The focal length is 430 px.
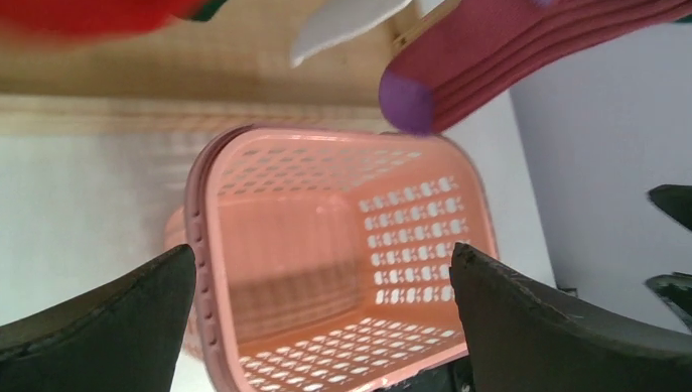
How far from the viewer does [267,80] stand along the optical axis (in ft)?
1.657

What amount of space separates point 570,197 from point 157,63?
0.768 meters

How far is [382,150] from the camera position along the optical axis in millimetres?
395

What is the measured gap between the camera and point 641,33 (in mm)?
744

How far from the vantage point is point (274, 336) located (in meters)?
0.446

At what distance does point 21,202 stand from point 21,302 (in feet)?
0.262

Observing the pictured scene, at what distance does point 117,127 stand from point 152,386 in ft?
1.070

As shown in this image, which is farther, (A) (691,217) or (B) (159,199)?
(B) (159,199)

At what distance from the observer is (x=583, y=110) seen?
0.823 meters

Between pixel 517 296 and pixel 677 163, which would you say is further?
pixel 677 163

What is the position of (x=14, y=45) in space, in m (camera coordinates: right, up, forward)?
(-0.279, 0.126, 0.349)

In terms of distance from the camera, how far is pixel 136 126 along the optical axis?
0.386 metres

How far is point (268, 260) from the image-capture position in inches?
18.20

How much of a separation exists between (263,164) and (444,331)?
0.232 m

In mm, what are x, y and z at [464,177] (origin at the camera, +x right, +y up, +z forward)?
(117, 18, 434)

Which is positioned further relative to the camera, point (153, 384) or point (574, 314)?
point (153, 384)

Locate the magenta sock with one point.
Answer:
(503, 47)

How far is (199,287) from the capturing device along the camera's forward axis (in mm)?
244
